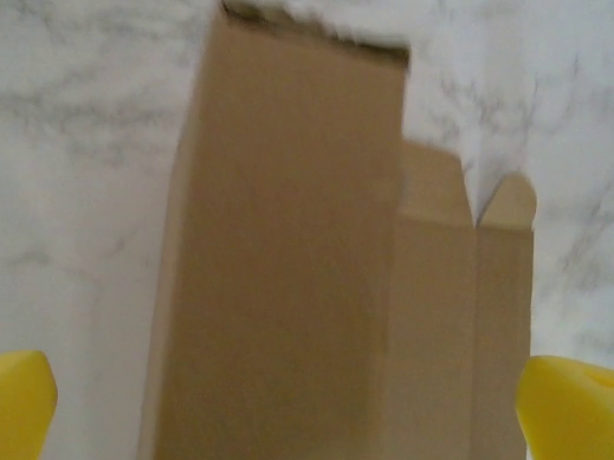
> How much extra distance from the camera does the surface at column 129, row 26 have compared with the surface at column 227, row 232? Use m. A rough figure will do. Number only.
0.15
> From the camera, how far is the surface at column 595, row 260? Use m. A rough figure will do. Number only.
0.38
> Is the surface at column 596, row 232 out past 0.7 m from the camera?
no
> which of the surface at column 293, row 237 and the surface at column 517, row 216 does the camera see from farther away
surface at column 517, row 216
